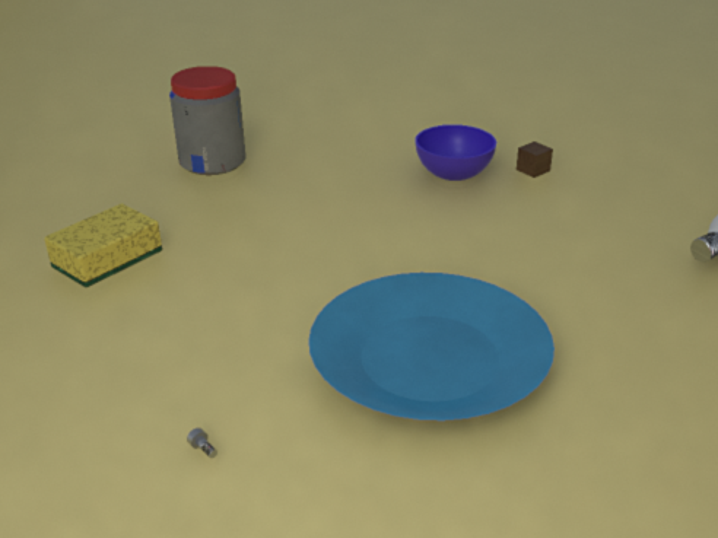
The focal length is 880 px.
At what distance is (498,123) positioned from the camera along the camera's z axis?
1230mm

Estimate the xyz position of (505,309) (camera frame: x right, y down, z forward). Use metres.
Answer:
(0.137, 0.038, 0.816)

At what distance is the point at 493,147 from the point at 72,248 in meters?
0.495

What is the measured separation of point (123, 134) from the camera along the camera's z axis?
120.3cm

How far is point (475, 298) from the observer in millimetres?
836

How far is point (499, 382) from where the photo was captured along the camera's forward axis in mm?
742

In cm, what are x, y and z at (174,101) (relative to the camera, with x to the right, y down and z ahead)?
(-21.8, -19.8, 105.6)

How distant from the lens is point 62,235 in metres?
0.902

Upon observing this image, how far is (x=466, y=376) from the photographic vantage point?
75.4 centimetres

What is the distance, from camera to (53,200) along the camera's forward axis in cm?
104.5

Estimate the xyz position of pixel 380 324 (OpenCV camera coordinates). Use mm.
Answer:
(20, 52, 819)

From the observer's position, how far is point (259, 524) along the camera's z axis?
0.624 meters

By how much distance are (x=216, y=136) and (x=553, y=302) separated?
1.510 feet

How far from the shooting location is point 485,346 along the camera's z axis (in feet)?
2.595

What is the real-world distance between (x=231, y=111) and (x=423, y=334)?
16.38 inches
